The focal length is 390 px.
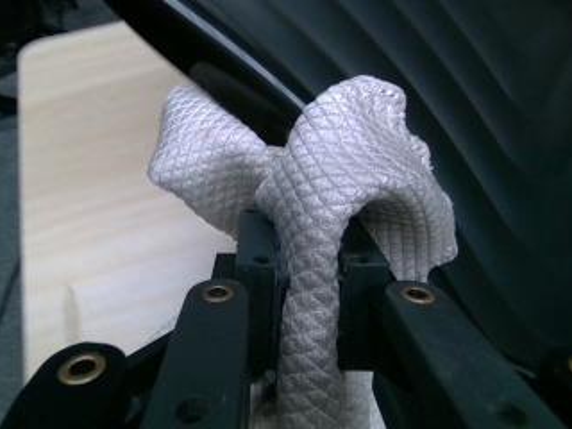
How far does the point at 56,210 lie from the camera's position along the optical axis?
0.938ft

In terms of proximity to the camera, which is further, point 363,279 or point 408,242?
point 408,242

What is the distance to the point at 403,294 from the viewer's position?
2.91 inches

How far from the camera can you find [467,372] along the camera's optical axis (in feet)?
0.183

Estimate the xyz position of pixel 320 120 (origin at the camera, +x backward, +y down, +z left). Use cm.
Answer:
(-9.1, -2.2, -0.8)

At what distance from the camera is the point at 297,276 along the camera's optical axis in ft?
0.277

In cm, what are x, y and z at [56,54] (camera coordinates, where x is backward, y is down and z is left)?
(-37.6, -16.2, 23.3)

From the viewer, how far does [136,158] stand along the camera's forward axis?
0.312 meters

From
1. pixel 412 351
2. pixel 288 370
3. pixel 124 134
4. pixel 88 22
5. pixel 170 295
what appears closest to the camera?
pixel 412 351

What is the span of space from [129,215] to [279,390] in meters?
0.237

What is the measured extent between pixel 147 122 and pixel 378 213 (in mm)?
287

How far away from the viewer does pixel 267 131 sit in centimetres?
11.3

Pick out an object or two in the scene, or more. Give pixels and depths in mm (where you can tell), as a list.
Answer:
- tray (528,117)
- cloth (329,170): 86 mm

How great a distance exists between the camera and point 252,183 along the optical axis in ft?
0.351

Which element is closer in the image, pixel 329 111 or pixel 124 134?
pixel 329 111

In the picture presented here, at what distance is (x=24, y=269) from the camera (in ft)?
0.861

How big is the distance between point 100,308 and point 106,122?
0.553 ft

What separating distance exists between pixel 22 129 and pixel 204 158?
0.310m
